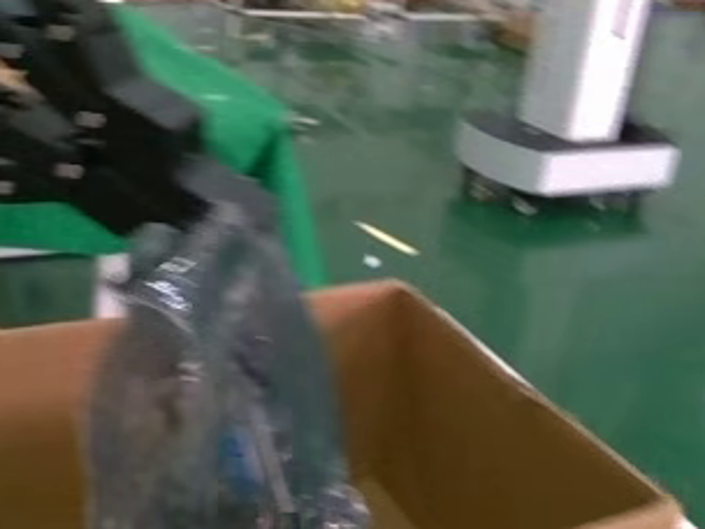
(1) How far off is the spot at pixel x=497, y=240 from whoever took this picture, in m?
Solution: Measured from the camera, the spot at pixel x=497, y=240 is 3.02 m away.
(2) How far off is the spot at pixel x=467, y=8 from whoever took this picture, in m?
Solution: Measured from the camera, the spot at pixel x=467, y=8 is 6.23 m away.
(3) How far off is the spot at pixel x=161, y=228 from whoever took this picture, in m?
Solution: Measured from the camera, the spot at pixel x=161, y=228 is 0.22 m away.
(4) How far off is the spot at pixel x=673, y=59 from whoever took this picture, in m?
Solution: Measured from the camera, the spot at pixel x=673, y=59 is 5.72 m away.
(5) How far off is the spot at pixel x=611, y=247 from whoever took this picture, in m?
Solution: Measured from the camera, the spot at pixel x=611, y=247 is 3.06 m away.
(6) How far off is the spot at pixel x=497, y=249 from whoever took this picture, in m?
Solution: Measured from the camera, the spot at pixel x=497, y=249 is 2.94 m away.
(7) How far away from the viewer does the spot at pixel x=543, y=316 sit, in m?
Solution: In camera coordinates, the spot at pixel x=543, y=316 has a depth of 2.55 m.
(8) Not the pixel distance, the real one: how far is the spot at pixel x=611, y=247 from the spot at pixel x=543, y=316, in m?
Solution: Going straight from the spot at pixel x=611, y=247 to the spot at pixel x=543, y=316 covers 0.63 m.
